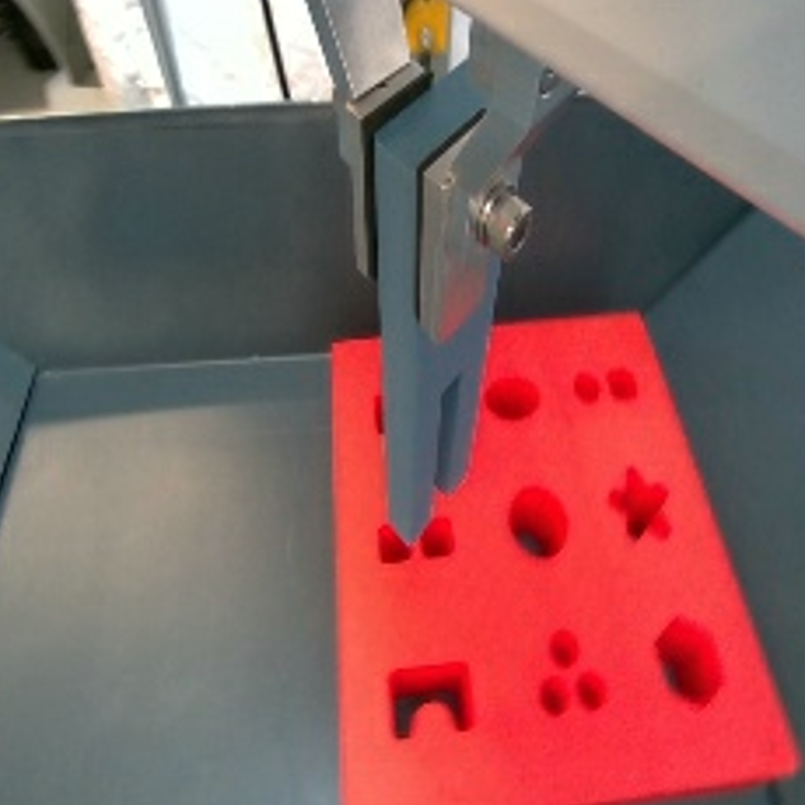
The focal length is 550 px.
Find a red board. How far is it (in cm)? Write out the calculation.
Position in the image: (568, 628)
Edge pixels: (338, 590), (724, 550)
Apparent size = √((724 - 338)² + (590 - 550)²) = 388 px
Real size ≈ 22.9 cm
Distance = focal length × real size / apparent size = 550 × 22.9 / 388 = 32.5 cm
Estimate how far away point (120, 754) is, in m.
0.317
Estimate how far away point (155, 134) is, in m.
0.354
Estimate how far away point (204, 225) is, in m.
0.387
